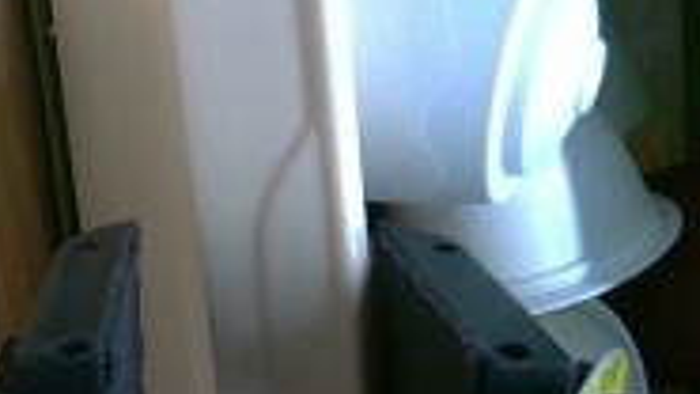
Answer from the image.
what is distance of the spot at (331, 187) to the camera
about 8.6 centimeters

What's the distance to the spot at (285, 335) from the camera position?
about 8.8 centimeters

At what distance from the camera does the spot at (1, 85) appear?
about 12.8 centimeters

